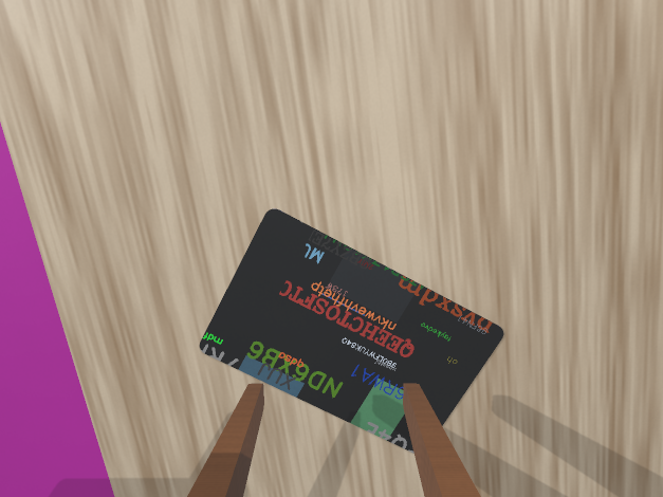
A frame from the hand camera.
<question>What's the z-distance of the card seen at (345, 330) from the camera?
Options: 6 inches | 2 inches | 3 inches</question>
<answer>6 inches</answer>
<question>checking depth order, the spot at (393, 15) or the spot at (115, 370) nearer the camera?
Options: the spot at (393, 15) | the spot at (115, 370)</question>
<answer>the spot at (393, 15)</answer>
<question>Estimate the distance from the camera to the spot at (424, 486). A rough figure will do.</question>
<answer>3 inches.</answer>
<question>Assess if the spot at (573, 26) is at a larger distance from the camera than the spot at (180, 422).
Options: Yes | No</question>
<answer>No</answer>
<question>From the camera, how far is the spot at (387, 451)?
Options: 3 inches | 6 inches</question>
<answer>6 inches</answer>
